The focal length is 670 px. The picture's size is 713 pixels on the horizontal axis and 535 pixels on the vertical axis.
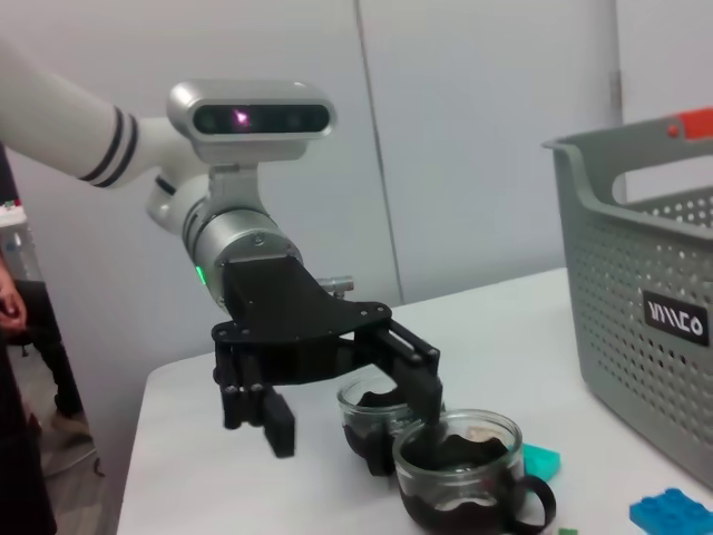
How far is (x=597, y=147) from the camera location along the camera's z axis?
1.714ft

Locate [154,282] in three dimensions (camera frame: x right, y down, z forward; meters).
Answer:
(-0.248, 0.015, 0.805)

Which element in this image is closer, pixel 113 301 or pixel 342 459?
pixel 342 459

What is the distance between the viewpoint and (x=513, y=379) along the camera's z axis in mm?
587

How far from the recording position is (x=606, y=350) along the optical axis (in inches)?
18.72

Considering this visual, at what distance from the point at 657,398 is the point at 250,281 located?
0.853 feet

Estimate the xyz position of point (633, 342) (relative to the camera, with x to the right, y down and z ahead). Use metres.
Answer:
(0.173, 0.047, 0.434)

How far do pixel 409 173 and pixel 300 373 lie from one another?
51.2 cm

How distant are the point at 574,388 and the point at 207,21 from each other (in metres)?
0.55

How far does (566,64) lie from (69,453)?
6.354 feet

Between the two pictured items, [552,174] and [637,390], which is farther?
[552,174]

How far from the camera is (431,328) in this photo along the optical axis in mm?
739

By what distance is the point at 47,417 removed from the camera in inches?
93.58

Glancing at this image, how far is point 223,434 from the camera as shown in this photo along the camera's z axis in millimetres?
588

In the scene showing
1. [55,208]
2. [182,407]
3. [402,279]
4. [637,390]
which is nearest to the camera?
[637,390]

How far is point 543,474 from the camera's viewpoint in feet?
1.42

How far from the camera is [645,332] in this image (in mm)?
417

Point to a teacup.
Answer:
[461, 468]
